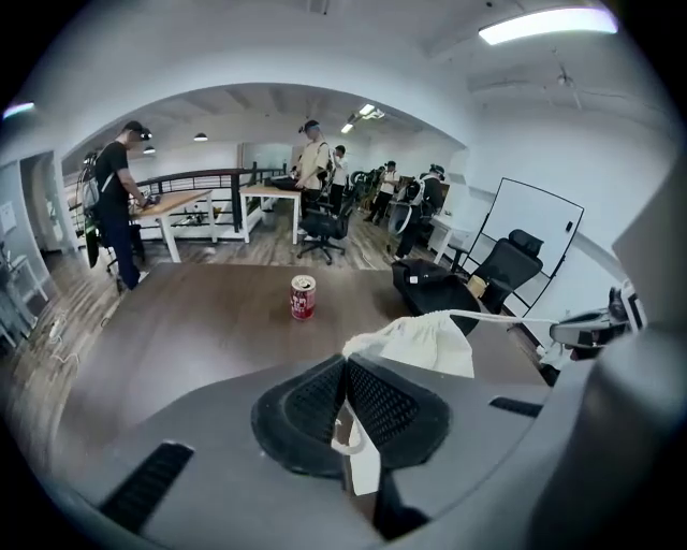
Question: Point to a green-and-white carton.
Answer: No green-and-white carton in view.

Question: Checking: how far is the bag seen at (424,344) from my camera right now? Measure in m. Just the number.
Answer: 0.165

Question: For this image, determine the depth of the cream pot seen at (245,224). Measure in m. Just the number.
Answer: Cream pot not found.

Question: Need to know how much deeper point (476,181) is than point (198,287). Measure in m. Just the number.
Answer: 1.688

